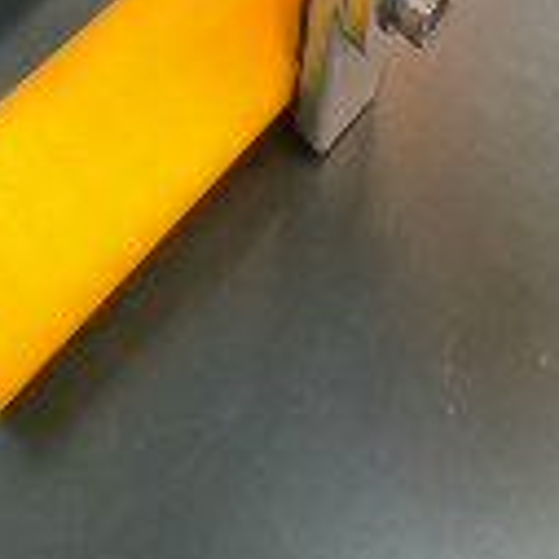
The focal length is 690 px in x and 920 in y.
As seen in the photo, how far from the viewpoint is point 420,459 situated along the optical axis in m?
0.120

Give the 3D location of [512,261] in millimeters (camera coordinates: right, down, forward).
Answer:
(43, -3, 134)

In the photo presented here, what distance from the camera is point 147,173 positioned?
4.54 inches

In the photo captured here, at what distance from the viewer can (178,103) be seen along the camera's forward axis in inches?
4.64

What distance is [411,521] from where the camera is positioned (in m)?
0.116

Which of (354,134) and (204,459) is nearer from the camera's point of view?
(204,459)

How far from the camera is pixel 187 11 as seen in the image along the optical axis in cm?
12.1

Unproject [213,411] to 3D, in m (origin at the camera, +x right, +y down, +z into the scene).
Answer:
(-0.011, 0.017, 0.120)

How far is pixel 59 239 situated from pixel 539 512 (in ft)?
0.274

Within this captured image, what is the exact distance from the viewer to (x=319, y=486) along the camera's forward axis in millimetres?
117

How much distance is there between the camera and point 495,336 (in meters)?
0.128

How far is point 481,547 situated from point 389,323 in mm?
31

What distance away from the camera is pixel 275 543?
0.113m

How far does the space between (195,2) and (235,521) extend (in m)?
0.068

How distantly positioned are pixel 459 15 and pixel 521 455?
0.075 m

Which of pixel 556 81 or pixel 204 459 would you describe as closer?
pixel 204 459

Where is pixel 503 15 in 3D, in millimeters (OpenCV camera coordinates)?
(51, -45, 157)

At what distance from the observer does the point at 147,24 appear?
0.392 ft

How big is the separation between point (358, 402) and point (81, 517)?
0.158ft
